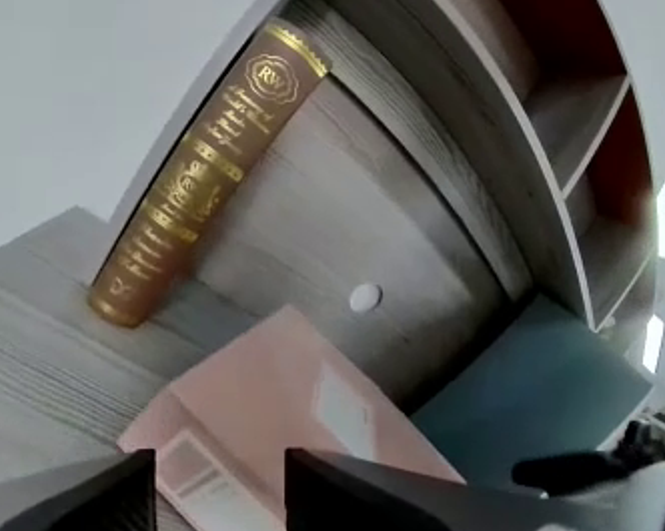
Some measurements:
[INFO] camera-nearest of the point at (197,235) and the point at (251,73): the point at (251,73)
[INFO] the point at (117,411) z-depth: 5 inches
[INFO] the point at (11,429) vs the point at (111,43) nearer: the point at (11,429)
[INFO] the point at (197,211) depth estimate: 7 inches
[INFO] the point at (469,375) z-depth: 21 inches
